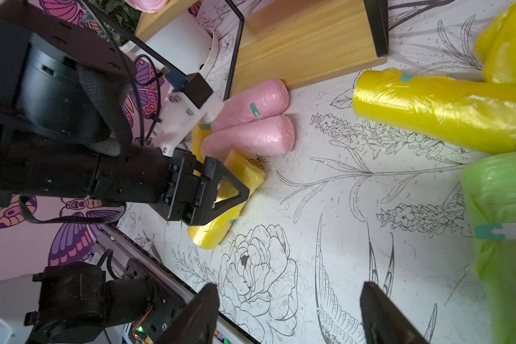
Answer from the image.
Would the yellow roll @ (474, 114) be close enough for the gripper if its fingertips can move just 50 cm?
Yes.
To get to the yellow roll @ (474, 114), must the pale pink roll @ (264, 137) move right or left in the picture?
Right.
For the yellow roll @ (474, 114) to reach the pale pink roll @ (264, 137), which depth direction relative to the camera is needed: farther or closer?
Farther.
